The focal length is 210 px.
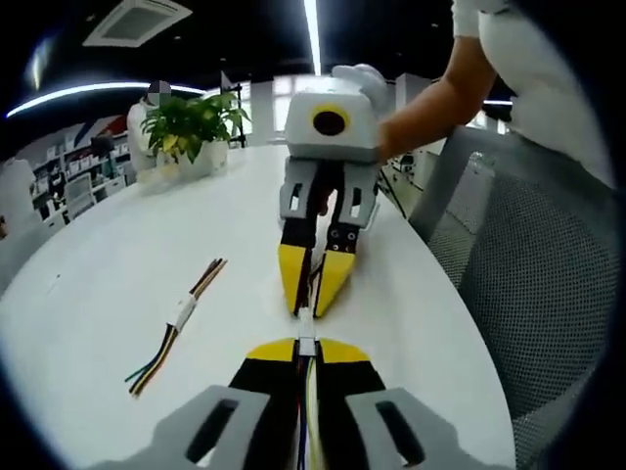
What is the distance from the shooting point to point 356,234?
145 mm

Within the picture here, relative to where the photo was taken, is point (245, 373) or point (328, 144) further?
point (328, 144)

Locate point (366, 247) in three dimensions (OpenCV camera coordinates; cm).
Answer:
(6.2, 0.5, 23.0)

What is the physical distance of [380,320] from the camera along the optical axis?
0.14 metres

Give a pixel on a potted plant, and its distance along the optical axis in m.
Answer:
[186,127], 0.486 m

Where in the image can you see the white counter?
(117, 264)

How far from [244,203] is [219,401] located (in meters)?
0.35

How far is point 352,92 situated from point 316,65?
16.999 ft

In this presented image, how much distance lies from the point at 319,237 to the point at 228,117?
0.61 m

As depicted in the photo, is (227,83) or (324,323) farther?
(227,83)

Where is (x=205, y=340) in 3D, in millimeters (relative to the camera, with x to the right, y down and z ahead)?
(-77, 71, 124)

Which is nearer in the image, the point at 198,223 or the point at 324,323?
the point at 324,323

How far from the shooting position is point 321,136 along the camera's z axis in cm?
13.7

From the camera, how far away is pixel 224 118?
56.7 centimetres

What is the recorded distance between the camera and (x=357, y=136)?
0.13 metres

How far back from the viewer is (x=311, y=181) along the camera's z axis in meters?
0.16

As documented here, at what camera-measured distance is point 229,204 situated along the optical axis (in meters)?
0.36

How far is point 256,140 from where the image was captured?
4.54m

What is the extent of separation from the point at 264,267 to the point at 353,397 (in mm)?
161

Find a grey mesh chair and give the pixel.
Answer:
(548, 284)
